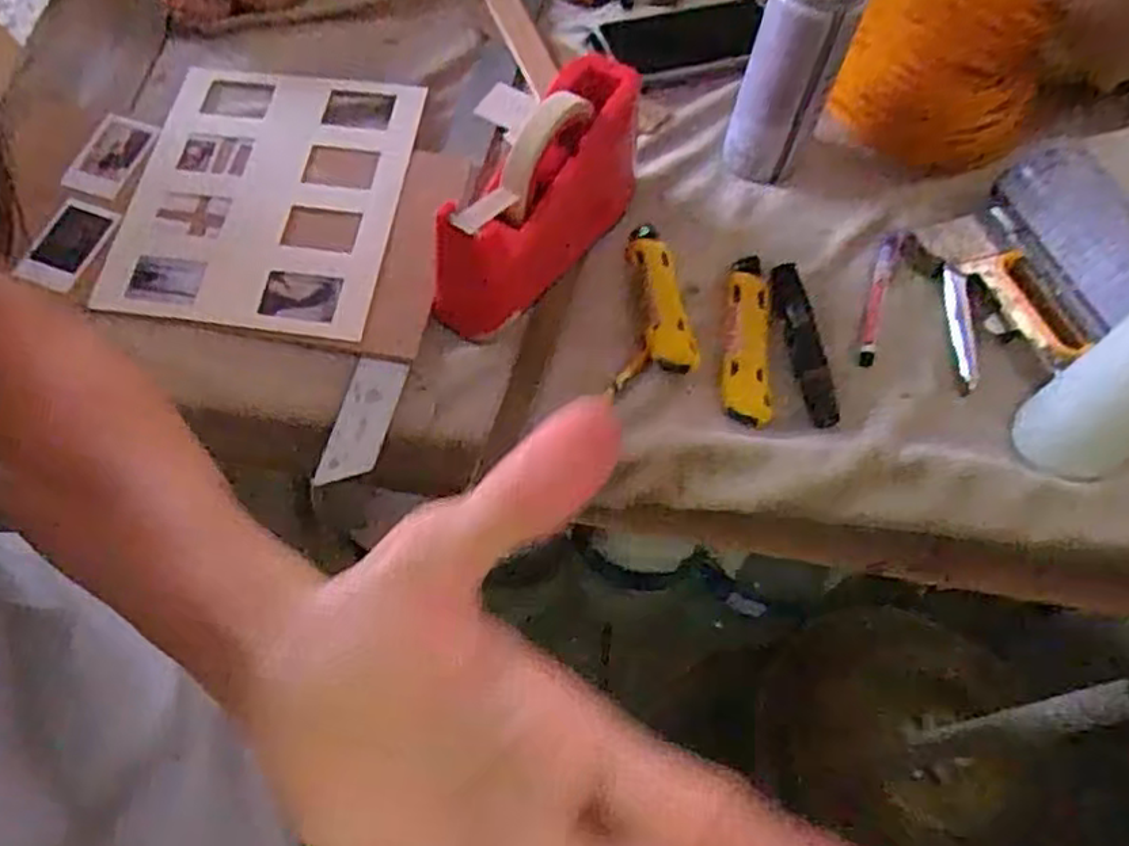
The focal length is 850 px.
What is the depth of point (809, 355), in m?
0.622
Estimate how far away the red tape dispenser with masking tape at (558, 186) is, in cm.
63.1
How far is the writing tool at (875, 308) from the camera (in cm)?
65.2
